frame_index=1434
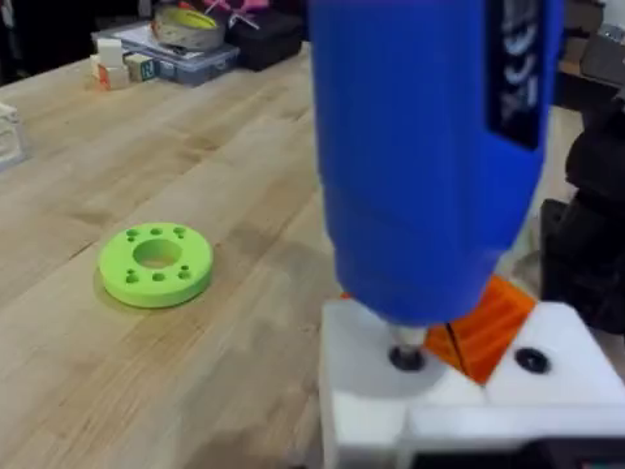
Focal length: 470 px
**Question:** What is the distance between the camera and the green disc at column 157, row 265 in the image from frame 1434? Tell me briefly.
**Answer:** It's roughly 39.2 cm from the lens.

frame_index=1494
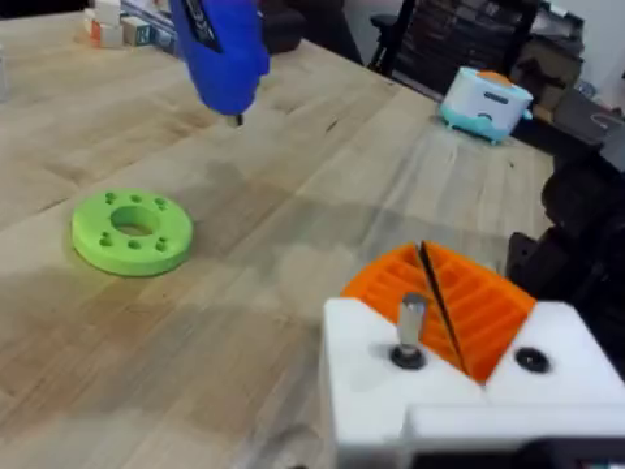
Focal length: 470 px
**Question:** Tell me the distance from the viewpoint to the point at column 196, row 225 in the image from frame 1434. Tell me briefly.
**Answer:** 44.6 cm.

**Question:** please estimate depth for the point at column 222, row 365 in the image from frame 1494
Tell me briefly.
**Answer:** 31.3 cm or so.

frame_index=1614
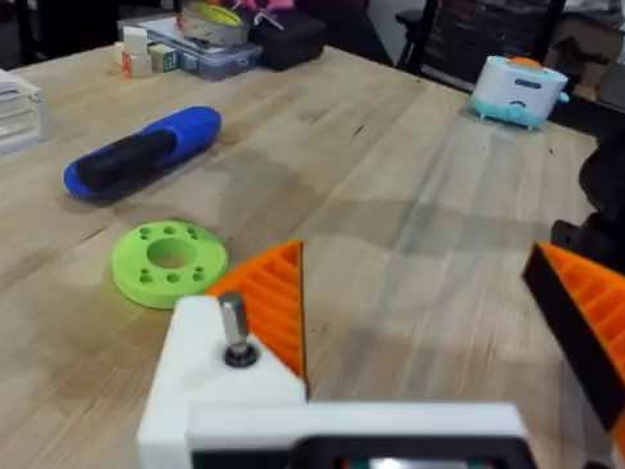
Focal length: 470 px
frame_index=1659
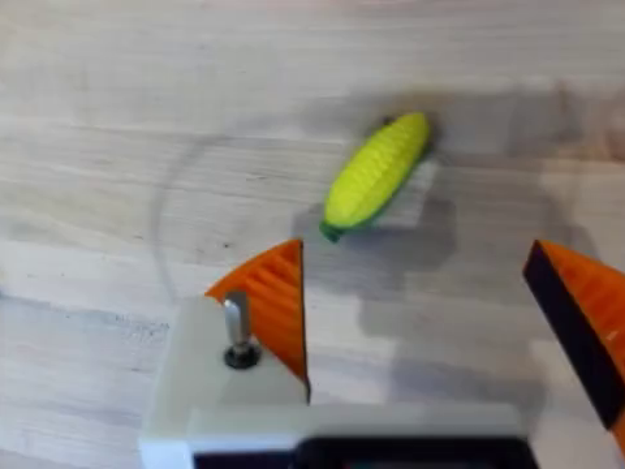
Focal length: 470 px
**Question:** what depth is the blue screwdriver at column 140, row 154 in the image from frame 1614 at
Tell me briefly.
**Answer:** Its depth is about 43.8 cm.

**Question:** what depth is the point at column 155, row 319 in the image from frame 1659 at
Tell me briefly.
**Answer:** Looks like 35.2 cm.

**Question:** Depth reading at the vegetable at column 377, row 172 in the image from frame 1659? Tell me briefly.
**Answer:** Its depth is about 27.6 cm.

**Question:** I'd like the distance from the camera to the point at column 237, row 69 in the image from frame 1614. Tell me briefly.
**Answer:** 75.0 cm, roughly.

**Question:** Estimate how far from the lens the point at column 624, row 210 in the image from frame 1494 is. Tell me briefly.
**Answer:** I'd say 40.3 cm.

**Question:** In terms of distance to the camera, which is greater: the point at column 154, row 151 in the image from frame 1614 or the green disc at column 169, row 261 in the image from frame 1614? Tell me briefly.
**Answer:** The point at column 154, row 151 in the image from frame 1614, I'd say.

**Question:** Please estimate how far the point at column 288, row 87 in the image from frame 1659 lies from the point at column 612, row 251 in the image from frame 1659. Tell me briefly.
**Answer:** 22.3 cm

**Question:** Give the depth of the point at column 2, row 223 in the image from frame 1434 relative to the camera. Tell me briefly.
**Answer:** About 41.1 cm.

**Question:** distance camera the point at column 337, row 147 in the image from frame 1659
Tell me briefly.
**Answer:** Its depth is about 30.9 cm.

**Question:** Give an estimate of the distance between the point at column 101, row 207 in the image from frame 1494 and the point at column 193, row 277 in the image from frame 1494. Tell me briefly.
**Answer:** It comes to 8.8 cm.

